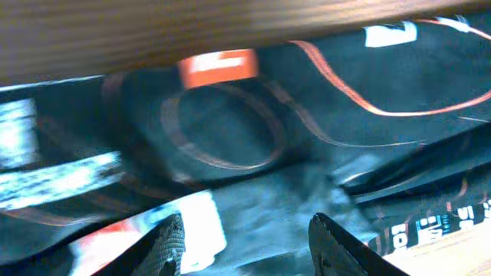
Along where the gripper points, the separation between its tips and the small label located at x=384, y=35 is 4 cm.
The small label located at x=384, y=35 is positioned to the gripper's right.
